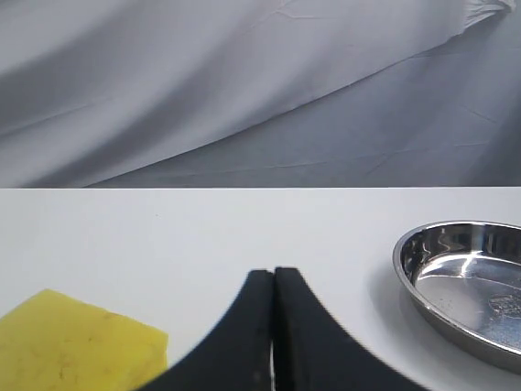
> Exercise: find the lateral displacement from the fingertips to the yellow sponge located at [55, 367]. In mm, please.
left: 134
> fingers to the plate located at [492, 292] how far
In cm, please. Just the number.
39.8
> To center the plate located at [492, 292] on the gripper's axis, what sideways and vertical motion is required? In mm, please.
right: 217 and down: 171
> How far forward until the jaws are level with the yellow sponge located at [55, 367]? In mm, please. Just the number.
126
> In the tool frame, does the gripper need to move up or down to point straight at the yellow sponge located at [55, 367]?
down
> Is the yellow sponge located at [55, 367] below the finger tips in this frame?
yes
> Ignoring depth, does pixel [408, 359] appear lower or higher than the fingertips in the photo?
lower
